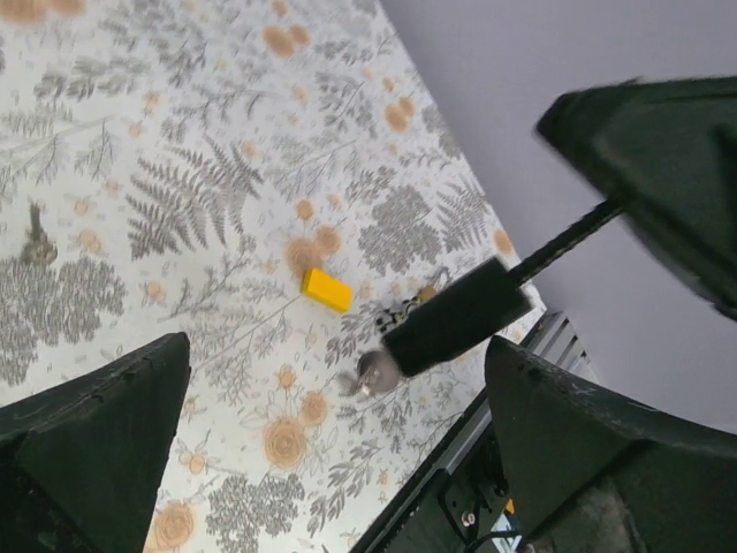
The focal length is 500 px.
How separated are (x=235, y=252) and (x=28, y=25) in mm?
240

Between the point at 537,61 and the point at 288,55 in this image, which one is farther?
the point at 537,61

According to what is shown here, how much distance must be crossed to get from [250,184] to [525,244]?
47.2 centimetres

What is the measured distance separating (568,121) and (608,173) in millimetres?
16

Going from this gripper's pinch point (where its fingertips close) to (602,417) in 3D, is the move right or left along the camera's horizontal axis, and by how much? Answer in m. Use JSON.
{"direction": "right", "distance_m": 0.051}

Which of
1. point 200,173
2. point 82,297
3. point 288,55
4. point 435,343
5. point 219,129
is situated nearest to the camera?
point 435,343

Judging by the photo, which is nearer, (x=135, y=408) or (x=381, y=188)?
(x=135, y=408)

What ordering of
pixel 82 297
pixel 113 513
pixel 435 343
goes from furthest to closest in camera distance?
pixel 82 297 → pixel 435 343 → pixel 113 513

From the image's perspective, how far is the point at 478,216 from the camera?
0.721 meters

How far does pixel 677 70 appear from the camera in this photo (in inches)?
23.34

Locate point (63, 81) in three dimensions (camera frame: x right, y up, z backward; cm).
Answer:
(-24.2, 15.5, -37.8)

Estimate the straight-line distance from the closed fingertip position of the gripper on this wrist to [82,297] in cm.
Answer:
26.9

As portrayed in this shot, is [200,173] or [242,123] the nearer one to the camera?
[200,173]

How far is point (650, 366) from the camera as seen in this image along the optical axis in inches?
29.40

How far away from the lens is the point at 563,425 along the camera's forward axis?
96 millimetres

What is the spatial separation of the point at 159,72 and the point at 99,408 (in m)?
0.432

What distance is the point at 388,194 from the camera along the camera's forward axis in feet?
1.973

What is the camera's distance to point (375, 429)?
0.474 meters

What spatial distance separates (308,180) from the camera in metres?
0.521

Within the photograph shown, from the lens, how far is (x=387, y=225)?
0.580 meters

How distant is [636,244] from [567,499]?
684 mm

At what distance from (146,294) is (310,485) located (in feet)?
0.674

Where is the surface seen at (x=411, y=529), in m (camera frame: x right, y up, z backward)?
(0.040, -0.235, -0.459)

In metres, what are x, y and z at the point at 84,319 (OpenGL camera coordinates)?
(-0.199, -0.030, -0.334)

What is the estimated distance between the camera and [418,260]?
23.53 inches

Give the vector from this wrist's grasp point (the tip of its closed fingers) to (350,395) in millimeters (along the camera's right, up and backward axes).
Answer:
(-7, -92, -318)

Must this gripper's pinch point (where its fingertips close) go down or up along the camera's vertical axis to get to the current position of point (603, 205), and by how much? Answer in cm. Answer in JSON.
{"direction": "up", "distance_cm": 3.9}
